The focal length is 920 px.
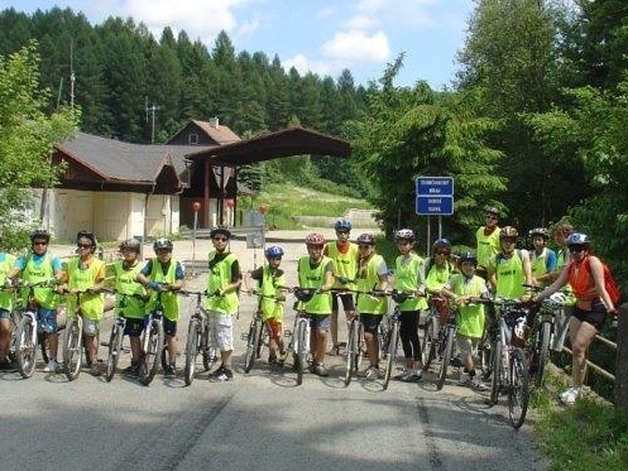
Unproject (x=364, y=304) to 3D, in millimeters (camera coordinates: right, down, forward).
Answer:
(650, 894, 11837)

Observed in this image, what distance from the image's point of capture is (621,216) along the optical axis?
575 inches

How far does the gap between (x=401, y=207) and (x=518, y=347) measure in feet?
49.3

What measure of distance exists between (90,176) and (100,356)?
3249 cm

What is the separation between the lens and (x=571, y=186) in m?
34.0

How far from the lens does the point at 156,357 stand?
10996mm

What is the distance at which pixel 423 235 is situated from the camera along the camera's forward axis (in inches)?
1021

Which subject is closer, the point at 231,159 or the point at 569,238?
the point at 569,238

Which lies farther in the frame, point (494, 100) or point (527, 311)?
point (494, 100)

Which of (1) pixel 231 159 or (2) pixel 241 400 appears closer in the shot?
(2) pixel 241 400

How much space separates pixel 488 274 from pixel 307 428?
4683 millimetres

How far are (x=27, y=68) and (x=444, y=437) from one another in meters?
11.4

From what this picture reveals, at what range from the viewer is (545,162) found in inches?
1324

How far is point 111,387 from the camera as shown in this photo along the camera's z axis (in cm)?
1070

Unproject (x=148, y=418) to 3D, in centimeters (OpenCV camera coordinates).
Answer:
(-162, 179, 896)

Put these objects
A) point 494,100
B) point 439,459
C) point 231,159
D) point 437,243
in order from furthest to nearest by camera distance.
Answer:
1. point 231,159
2. point 494,100
3. point 437,243
4. point 439,459

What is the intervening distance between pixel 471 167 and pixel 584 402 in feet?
47.7

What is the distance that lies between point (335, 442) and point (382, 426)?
0.86 m

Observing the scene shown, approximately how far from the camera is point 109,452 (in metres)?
7.51

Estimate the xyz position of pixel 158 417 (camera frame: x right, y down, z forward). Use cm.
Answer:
(-153, 179, 904)

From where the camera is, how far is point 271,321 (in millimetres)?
12176

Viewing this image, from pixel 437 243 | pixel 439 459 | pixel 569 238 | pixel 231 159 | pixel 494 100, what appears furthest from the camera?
pixel 231 159

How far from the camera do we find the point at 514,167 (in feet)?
110
